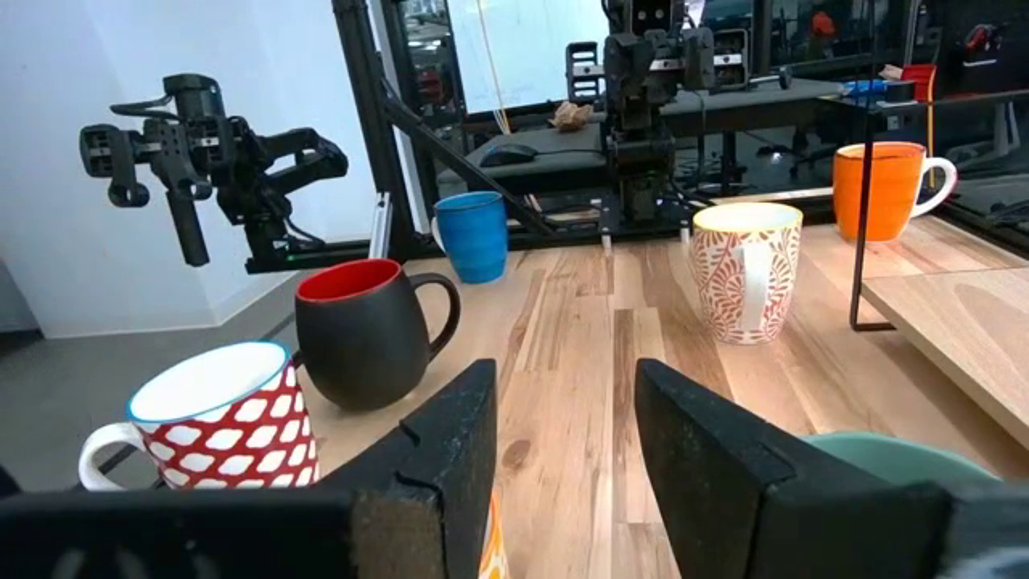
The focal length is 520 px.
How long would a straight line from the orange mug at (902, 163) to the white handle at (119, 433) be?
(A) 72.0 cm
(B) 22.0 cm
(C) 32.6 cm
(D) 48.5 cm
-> A
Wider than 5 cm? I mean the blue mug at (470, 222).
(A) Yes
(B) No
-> A
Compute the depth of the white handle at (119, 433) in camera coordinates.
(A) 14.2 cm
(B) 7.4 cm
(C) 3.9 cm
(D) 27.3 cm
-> D
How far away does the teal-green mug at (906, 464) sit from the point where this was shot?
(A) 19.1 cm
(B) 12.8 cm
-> A
